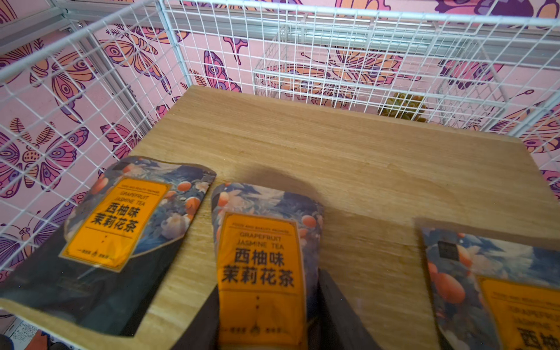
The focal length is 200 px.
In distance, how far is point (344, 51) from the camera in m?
0.37

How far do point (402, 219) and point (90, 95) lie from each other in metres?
0.75

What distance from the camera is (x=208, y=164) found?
0.475 ft

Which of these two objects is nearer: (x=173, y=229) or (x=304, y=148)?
(x=173, y=229)

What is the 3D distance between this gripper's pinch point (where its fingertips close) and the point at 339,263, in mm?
35

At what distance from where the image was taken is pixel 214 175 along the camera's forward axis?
0.14 m

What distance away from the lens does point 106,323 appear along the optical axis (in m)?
0.09

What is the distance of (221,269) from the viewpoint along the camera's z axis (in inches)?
2.90

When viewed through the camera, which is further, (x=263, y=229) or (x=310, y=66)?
(x=310, y=66)

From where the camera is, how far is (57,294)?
0.09 metres

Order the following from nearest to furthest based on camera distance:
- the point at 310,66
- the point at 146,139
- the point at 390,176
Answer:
the point at 390,176 < the point at 146,139 < the point at 310,66

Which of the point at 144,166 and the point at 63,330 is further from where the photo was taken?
the point at 144,166

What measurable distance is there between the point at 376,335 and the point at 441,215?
77 mm

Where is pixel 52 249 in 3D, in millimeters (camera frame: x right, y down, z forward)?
(-118, 38, 103)

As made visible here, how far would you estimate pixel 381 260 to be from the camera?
10.5cm

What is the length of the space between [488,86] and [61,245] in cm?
56.8

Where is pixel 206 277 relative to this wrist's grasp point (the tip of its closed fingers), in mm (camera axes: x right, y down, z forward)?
(-36, 0, 6)

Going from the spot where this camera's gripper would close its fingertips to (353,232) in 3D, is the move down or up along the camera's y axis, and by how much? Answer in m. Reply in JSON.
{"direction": "up", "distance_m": 0.018}

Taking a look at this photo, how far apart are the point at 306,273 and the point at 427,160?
0.414ft

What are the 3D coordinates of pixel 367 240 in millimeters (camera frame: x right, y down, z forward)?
(52, 36, 111)

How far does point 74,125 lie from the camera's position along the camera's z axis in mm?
520

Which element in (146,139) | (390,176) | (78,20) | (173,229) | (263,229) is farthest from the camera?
(78,20)

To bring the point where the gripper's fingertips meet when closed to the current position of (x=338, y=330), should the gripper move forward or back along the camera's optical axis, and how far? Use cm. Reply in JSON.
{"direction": "back", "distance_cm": 3.3}

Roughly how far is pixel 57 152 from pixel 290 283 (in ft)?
2.31

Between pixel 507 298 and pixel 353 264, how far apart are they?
0.225ft

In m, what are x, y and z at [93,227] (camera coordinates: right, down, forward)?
(-0.101, 0.029, 0.109)

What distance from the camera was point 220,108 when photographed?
18.2 centimetres
